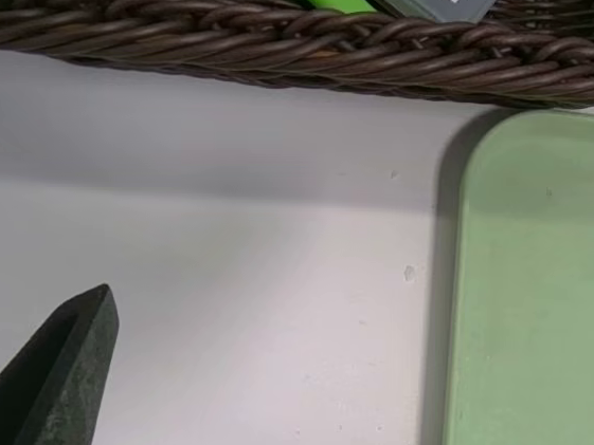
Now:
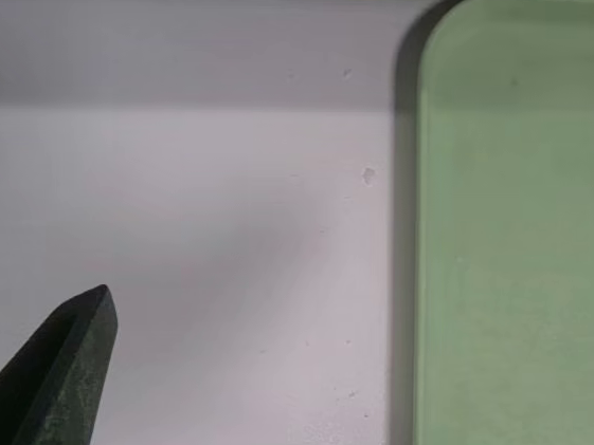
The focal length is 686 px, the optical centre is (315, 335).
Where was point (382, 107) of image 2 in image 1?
[425, 209]
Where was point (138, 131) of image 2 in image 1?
[197, 218]
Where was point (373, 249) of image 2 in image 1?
[409, 343]
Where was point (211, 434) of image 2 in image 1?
out of view
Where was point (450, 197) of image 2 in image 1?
[484, 298]
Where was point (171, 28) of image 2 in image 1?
[233, 123]
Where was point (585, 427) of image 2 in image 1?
out of view
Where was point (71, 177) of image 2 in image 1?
[132, 257]
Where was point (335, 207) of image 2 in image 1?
[375, 301]
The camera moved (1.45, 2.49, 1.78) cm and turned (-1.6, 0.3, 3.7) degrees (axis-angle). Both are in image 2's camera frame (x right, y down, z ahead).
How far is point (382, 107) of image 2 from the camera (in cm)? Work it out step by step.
In image 1: (425, 209)
Lens distortion: small
With the camera's turn undone = (425, 209) rotated by (1.6, -0.3, -3.7) degrees = (413, 182)
Disparity in y = 182 − 107 = 75 px
Pixels from centre = 182 − 335 = -153 px
Depth = (focal length × move down − pixels from centre × move ahead) ÷ disparity = (686 × 2.49 − (-153) × 1.78) ÷ 75 = (1708.14 − (-272.34)) ÷ 75 = 1980.48 ÷ 75 = 26.4 cm
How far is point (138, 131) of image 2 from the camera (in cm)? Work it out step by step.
In image 1: (197, 218)
Lens distortion: small
With the camera's turn undone = (197, 218) rotated by (1.6, -0.3, -3.7) degrees = (185, 206)
Disparity in y = 206 − 131 = 75 px
Pixels from centre = 206 − 335 = -129 px
Depth = (focal length × move down − pixels from centre × move ahead) ÷ disparity = (686 × 2.49 − (-129) × 1.78) ÷ 75 = (1708.14 − (-229.62)) ÷ 75 = 1937.76 ÷ 75 = 25.8 cm
